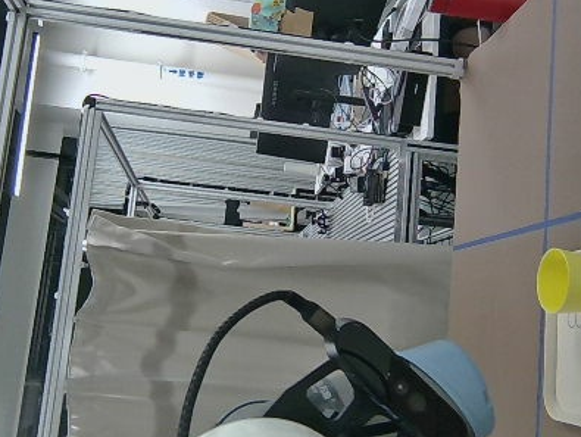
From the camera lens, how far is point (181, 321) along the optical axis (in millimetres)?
1909

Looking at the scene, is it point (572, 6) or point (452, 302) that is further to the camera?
point (452, 302)

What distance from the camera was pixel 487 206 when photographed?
1.239 m

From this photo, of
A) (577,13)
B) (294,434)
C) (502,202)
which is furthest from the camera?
(502,202)

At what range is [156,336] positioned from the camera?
6.214 feet

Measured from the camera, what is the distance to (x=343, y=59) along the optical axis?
1.413 metres

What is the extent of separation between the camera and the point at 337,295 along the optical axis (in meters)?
1.938

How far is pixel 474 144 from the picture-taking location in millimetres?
1343

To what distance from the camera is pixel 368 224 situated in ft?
7.657

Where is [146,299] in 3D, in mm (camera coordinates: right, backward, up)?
(-405, -1913, -227)

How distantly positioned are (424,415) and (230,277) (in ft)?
5.094

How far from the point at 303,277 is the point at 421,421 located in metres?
1.549

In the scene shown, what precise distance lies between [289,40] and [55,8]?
465 mm

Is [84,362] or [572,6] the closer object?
[572,6]

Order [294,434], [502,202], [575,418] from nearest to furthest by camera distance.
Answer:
[294,434]
[575,418]
[502,202]

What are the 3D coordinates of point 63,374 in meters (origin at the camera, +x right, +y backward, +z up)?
(-0.615, -1.852, -0.424)

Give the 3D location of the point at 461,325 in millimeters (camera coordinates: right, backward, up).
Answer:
(330, -1309, -208)

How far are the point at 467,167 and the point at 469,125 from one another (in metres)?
0.085

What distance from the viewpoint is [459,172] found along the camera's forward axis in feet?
4.607

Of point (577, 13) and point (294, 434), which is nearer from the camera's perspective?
point (294, 434)

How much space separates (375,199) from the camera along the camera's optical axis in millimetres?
2228

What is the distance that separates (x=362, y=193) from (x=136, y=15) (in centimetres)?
125.9

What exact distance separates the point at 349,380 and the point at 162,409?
159.2cm
